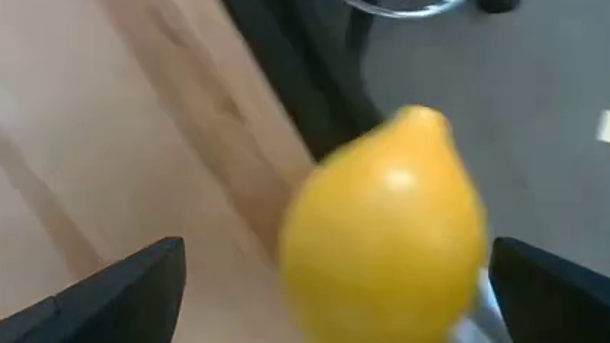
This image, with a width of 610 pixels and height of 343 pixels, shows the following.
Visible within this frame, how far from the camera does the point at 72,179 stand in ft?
0.347

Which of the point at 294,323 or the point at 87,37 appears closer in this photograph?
the point at 87,37

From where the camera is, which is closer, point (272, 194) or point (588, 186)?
point (272, 194)

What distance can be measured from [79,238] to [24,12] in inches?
1.97

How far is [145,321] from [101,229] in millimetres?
34

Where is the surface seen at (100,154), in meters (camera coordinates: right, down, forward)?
(-0.046, -0.004, 0.107)

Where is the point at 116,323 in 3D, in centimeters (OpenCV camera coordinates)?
(-2.9, 2.3, 7.3)

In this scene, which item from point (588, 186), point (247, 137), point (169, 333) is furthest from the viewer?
point (588, 186)

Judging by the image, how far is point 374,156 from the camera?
9.7cm

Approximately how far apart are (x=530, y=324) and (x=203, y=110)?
0.273ft

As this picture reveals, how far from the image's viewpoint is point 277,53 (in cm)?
11.5

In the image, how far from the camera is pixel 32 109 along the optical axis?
102mm

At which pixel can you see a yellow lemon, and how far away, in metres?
(381,248), 0.091 metres

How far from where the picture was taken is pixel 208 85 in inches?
4.38

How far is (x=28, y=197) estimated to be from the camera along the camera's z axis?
104 millimetres

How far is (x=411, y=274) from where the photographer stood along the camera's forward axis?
3.58 inches

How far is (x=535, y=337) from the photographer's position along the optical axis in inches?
3.53

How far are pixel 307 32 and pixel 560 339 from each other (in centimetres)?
8.4
